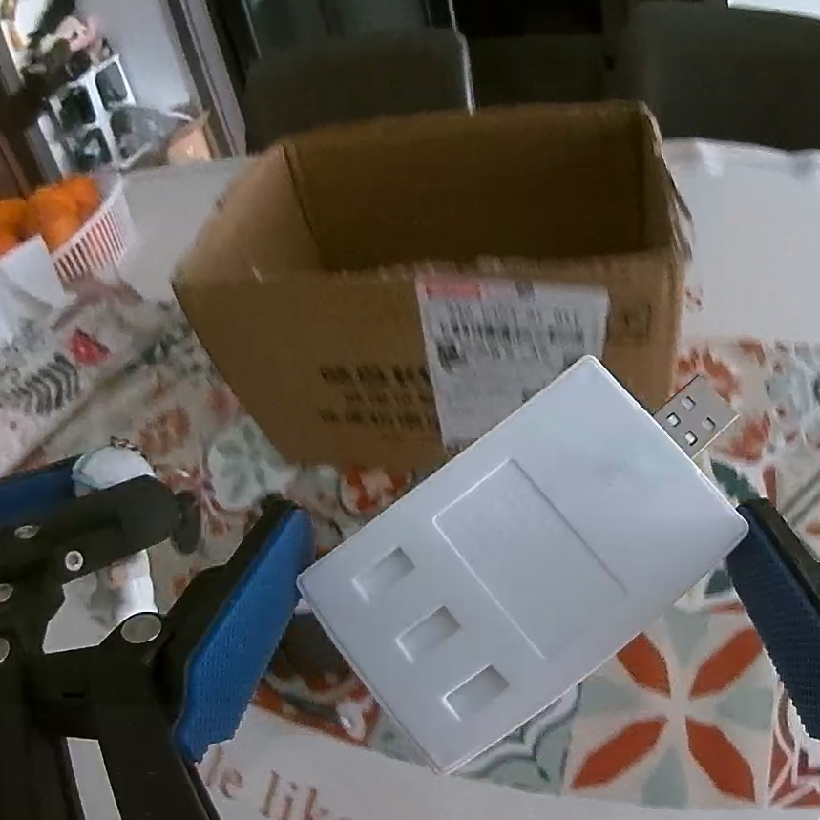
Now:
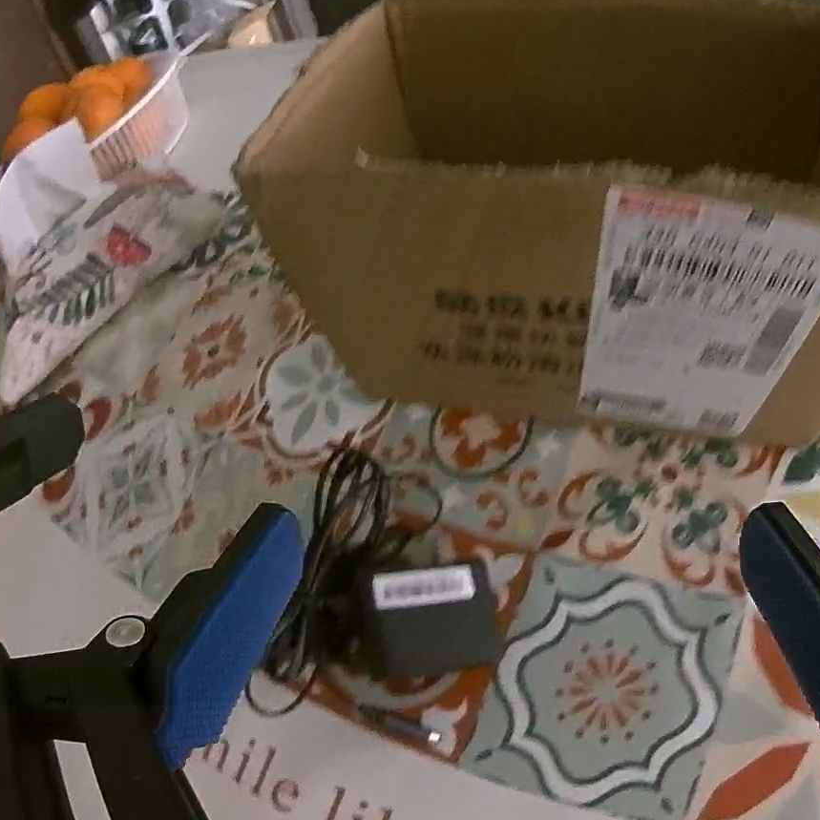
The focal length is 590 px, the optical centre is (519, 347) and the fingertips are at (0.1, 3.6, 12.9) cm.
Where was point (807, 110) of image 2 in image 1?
[624, 193]
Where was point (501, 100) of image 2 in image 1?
[379, 213]
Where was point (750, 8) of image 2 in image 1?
[565, 119]
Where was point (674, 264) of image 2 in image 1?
[477, 332]
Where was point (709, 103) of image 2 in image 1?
[542, 198]
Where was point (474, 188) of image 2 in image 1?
[332, 289]
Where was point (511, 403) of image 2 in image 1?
[394, 456]
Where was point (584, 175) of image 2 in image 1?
[399, 273]
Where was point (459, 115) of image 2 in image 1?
[348, 222]
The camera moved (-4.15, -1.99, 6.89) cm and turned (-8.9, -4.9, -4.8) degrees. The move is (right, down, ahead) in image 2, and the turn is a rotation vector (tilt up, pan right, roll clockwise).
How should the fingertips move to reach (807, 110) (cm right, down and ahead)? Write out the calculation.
In image 1: (624, 193)
Lens distortion: too large to triangulate
Estimated depth ≈ 25.4 cm
Right of the camera ≈ 14.5 cm
Down from the camera ≈ -11.9 cm
Offset = (right, down, depth) - fingertips = (14.5, -11.9, 25.4) - (0.1, 3.6, 12.9) = (14.4, -15.5, 12.5) cm
Between the fingers? no
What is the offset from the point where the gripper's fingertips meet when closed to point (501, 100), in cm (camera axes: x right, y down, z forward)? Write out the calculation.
In image 1: (379, 213)
Lens distortion: too large to triangulate
Estimated depth ≈ 29.7 cm
Right of the camera ≈ -1.0 cm
Down from the camera ≈ -13.2 cm
Offset = (right, down, depth) - fingertips = (-1.0, -13.2, 29.7) - (0.1, 3.6, 12.9) = (-1.1, -16.8, 16.8) cm
Between the fingers? no
